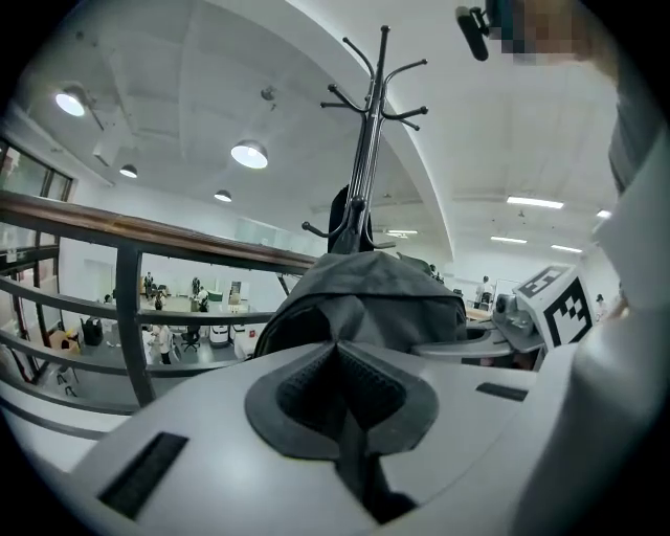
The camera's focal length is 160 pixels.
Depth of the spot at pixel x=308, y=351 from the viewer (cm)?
9.2 cm

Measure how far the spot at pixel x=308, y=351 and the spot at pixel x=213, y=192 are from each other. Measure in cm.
555.7 cm

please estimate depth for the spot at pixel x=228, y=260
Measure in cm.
38.1 cm

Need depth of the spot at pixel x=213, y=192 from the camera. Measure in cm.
377.2 cm

